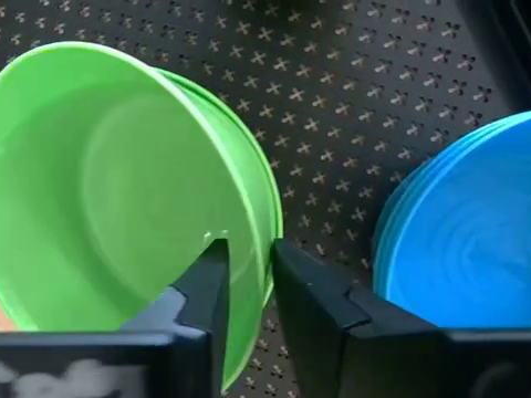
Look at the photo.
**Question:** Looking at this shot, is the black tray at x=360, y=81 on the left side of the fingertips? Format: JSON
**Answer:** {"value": false}

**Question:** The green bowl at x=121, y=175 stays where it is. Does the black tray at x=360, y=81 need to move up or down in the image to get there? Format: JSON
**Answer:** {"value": "down"}

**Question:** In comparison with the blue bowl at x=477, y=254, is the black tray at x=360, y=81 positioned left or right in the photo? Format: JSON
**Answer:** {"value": "left"}

